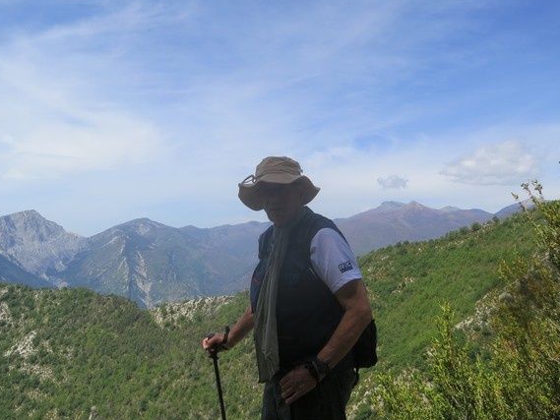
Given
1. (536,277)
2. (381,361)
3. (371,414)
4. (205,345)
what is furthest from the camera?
(381,361)

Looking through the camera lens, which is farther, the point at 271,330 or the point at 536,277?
the point at 536,277

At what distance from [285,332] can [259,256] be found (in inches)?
26.1

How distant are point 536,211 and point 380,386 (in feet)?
16.7

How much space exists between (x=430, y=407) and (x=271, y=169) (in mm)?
8411

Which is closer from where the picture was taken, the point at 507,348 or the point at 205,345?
the point at 205,345

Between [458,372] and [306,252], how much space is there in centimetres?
752

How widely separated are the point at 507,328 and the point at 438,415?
2.43 meters

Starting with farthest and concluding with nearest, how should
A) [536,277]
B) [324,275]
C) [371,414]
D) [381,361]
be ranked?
1. [381,361]
2. [371,414]
3. [536,277]
4. [324,275]

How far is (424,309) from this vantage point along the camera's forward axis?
50.6 metres

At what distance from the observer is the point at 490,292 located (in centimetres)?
3741

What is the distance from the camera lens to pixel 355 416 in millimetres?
37628

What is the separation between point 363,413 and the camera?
37.4 metres

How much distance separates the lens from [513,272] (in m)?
7.77

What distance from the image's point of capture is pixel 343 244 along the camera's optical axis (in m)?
2.77

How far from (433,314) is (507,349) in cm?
4100

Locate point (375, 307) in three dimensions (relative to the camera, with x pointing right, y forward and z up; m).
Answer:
(13.24, 60.05, -13.57)

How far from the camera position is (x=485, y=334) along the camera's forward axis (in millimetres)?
33504

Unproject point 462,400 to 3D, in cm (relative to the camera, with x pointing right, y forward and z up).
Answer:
(372, 868, -390)

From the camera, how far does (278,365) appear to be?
2833 millimetres

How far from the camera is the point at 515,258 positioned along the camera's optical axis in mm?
7834

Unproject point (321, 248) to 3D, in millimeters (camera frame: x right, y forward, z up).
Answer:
(259, 2732, -244)
